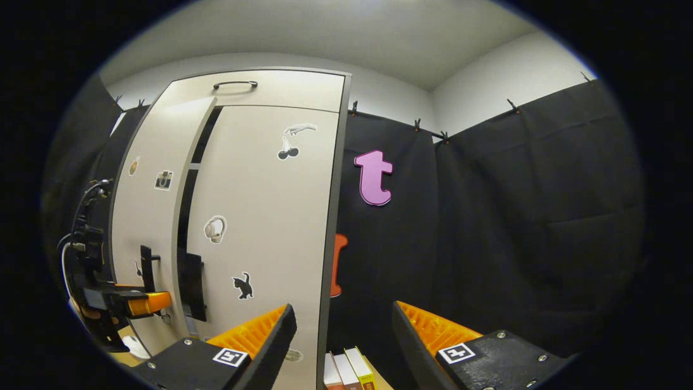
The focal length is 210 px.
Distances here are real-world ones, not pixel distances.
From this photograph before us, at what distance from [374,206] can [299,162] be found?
0.451 m

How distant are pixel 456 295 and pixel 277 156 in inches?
34.68

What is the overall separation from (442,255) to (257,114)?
90.2cm

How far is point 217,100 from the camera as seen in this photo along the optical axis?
30.4cm

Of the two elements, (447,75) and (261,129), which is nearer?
(261,129)

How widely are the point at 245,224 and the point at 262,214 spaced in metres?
0.033

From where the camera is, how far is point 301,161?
316 mm

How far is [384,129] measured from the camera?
0.805 m

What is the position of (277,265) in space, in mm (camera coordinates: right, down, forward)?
(-106, 121, 276)

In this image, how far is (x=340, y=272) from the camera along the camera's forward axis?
2.024 ft

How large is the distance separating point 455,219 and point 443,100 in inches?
40.78

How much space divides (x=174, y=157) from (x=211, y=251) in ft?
0.647

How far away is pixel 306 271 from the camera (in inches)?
11.28

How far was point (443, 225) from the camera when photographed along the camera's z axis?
836 millimetres

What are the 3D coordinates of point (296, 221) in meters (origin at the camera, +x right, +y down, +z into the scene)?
(-0.076, 0.045, 0.297)

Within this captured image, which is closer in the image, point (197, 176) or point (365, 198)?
point (197, 176)

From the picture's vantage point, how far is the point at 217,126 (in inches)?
11.52

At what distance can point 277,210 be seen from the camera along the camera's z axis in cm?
29.2

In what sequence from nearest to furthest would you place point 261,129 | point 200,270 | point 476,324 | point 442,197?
point 200,270 → point 261,129 → point 476,324 → point 442,197

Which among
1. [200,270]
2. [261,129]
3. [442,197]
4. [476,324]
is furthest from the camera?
[442,197]

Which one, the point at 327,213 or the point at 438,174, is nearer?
the point at 327,213

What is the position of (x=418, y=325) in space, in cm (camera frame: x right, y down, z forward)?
(4.6, 9.0, 9.4)

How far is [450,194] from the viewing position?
0.837 metres
